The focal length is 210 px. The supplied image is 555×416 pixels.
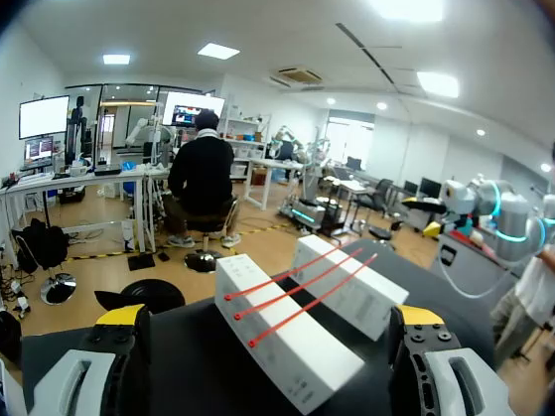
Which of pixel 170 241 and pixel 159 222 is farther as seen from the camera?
pixel 159 222

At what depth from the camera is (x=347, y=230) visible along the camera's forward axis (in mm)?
3096

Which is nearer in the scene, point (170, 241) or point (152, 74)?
point (170, 241)

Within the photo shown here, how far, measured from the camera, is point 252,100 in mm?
4606

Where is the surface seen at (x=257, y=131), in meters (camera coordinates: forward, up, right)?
(4.908, 1.878, -0.476)

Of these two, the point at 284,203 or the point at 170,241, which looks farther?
the point at 284,203

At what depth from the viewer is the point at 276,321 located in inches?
9.58

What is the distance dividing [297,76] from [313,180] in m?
2.381

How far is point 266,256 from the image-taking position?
2.072 metres

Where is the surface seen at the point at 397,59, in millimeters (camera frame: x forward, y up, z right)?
(1897, 1974, 1577)

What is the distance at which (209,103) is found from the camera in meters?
1.903

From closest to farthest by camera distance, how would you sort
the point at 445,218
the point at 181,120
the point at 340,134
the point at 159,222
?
the point at 445,218 < the point at 181,120 < the point at 159,222 < the point at 340,134

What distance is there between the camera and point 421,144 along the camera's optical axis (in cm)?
396.9

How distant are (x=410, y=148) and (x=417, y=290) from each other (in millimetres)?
4907

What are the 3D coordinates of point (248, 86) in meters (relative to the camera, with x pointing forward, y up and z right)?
(4.413, 2.913, -0.666)

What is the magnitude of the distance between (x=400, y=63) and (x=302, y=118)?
375.0cm

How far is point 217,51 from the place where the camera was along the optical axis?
9.120 ft

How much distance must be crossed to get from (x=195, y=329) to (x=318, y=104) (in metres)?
6.152

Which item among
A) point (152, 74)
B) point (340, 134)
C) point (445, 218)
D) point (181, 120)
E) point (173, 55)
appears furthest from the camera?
point (340, 134)

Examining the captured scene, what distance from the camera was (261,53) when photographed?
2.805 meters

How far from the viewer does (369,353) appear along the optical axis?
12.10 inches

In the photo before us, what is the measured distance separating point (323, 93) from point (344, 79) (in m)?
1.004

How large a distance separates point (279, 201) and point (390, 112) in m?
3.393
